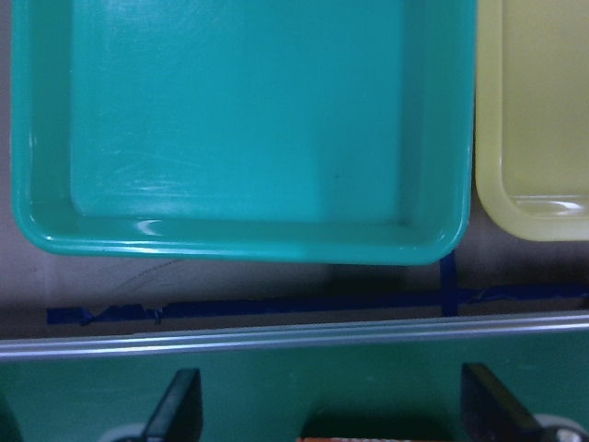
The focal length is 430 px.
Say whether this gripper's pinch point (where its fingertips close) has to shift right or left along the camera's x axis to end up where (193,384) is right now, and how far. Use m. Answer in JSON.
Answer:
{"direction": "left", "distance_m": 0.045}

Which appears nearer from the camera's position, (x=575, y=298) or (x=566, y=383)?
(x=566, y=383)

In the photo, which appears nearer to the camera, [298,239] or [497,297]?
[298,239]

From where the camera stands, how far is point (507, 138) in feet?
0.845

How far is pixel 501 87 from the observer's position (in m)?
0.230

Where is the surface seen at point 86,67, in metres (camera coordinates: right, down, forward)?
(-0.124, -0.091, 0.252)

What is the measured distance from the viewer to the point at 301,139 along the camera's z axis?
0.257 metres

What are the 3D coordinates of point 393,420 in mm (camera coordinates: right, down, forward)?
(45, 93, 200)

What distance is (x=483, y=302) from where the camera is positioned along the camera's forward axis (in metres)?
0.265

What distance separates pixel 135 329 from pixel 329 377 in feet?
0.434

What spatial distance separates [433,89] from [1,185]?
263 millimetres

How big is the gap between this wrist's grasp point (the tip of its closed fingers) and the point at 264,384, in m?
0.051

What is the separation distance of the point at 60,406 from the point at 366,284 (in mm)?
174

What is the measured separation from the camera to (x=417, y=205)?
256 millimetres

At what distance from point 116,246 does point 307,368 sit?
12.4 centimetres

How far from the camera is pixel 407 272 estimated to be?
26.5 centimetres

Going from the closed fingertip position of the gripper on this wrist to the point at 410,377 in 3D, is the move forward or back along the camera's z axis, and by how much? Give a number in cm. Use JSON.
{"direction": "forward", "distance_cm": 3.9}

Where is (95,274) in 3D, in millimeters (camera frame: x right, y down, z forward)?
(-123, 33, 263)

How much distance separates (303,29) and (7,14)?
176 mm

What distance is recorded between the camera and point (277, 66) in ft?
0.832

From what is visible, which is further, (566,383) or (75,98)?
(75,98)

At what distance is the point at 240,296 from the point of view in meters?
0.265

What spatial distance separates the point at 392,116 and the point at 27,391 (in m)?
0.239

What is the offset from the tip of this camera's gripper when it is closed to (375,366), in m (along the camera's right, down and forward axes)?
(0.025, 0.010, 0.038)

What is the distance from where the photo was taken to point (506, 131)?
25.7cm
